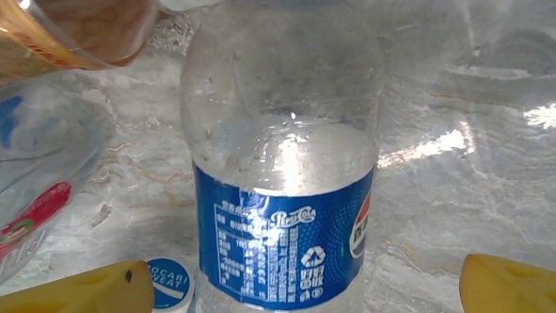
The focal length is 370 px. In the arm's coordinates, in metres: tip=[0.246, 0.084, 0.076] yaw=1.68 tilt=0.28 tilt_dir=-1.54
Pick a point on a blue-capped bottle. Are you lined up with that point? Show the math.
Blue-capped bottle: at (283, 72)
Going straight down, the gripper lands at: (314, 253)
Error right in the picture ≈ -0.008 m
Error up in the picture ≈ 0.049 m
Picture right, in the arm's axes = (cos(yaw), sin(yaw)) = (cos(1.68), sin(1.68)) = (-0.109, 0.994)
Picture up, in the arm's axes = (-sin(yaw), cos(yaw)) = (-0.994, -0.109)
Move = error right × picture right + error up × picture up = -0.008 × (-0.109, 0.994) + 0.049 × (-0.994, -0.109) = (-0.048, -0.013) m
New position = tip + move = (0.246, 0.084) + (-0.048, -0.013) = (0.198, 0.071) m
Length of the move = √((-0.048)² + (-0.013)²) = 0.050 m
Lined up (within 0.02 m)? 0.050 ≥ 0.02, so no
